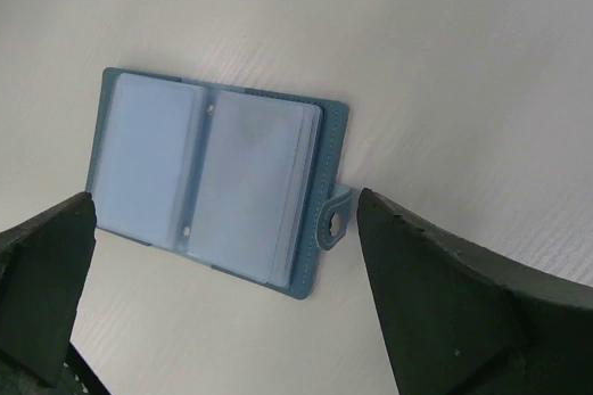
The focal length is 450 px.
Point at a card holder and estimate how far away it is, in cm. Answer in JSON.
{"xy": [214, 174], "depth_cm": 24.9}
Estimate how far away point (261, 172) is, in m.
0.236
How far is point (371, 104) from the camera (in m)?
0.221
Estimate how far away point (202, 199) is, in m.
0.251
